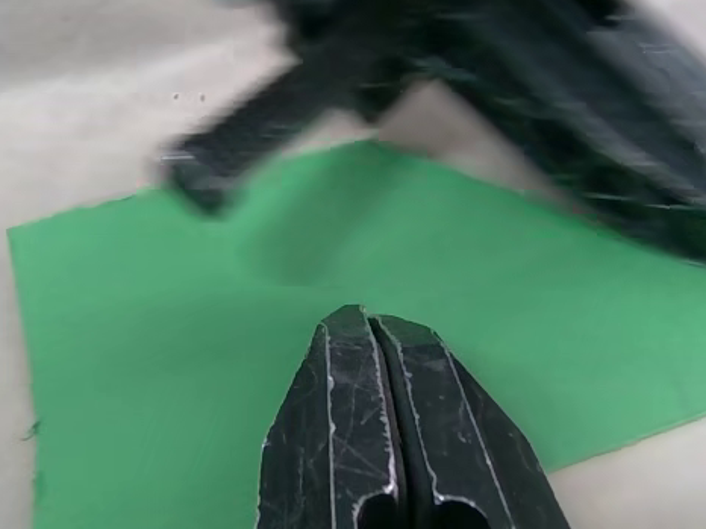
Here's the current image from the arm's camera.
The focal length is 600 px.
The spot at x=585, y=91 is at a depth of 0.094 m.
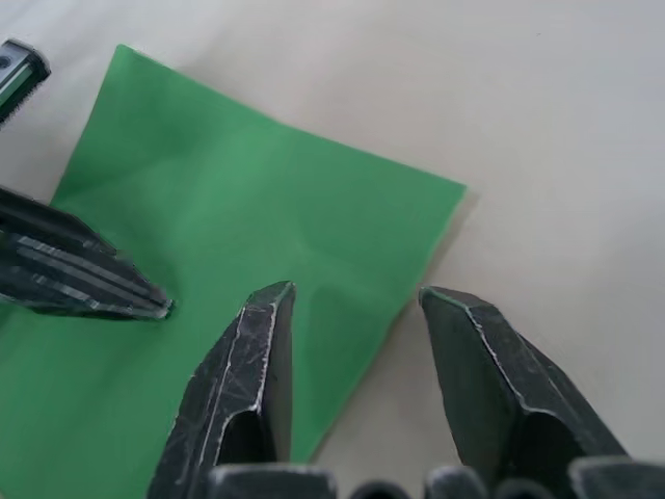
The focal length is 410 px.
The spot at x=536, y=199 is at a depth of 0.116 m.
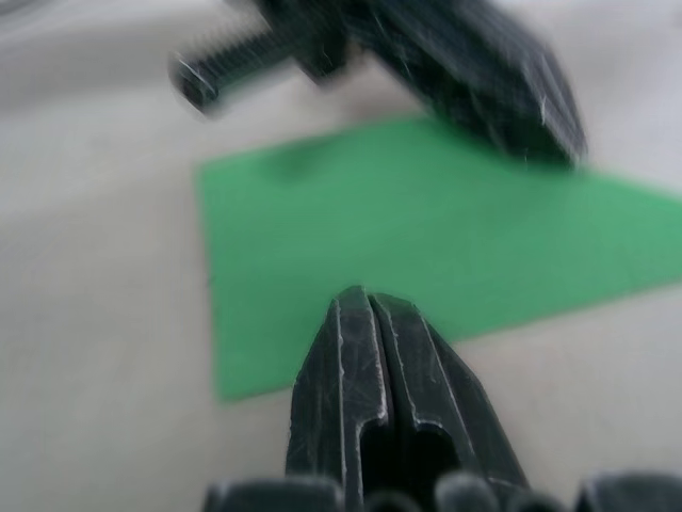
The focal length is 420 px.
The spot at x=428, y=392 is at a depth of 0.062 m.
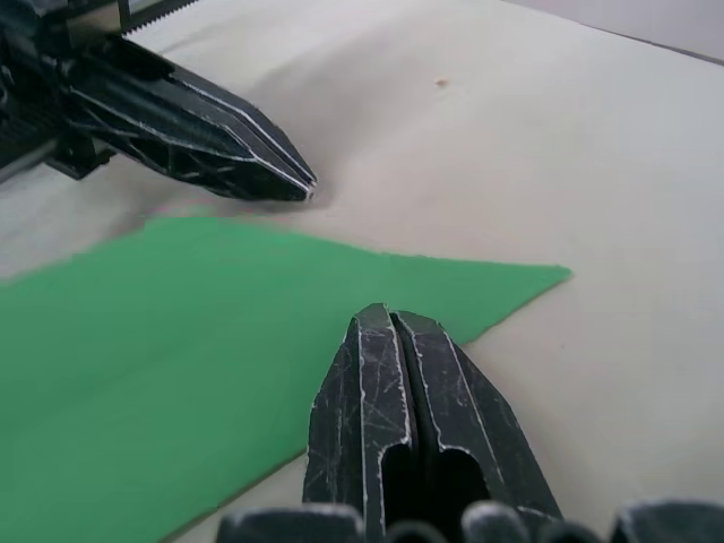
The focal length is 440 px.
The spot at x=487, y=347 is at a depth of 0.101 m.
